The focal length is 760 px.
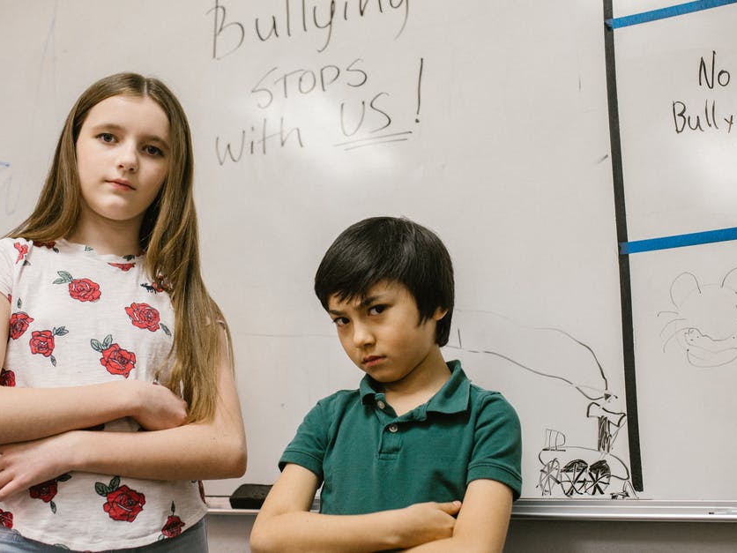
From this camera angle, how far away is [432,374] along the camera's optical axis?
1.04m

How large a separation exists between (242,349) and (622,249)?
73 centimetres

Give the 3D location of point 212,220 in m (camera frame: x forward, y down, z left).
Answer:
(1.57, -0.12, 0.33)

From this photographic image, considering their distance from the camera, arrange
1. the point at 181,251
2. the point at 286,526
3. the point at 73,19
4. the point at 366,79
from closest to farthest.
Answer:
the point at 286,526, the point at 181,251, the point at 366,79, the point at 73,19

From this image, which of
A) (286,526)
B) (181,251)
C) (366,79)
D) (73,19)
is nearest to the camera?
(286,526)

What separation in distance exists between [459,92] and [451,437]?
695 millimetres

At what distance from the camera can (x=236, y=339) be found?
150cm

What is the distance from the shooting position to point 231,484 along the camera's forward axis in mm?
1445

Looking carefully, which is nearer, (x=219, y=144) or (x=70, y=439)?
(x=70, y=439)

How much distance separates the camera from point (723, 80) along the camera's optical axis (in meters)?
1.23

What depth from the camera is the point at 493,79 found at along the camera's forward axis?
1379 mm

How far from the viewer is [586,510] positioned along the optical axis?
3.86 ft

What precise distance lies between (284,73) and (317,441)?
0.83 meters

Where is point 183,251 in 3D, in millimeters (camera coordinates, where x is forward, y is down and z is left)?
(1151, -38, 283)

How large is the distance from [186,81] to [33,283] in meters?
0.78

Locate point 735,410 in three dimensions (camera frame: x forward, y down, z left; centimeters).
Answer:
(113, 19, -53)

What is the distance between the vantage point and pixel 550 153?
4.29ft

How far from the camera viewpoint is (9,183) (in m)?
1.81

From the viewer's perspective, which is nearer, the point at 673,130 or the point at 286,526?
the point at 286,526

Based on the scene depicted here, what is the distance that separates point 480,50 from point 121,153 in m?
0.68

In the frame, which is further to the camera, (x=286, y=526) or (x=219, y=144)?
(x=219, y=144)

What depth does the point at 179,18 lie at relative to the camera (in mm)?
1712

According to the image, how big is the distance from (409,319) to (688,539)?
21.6 inches
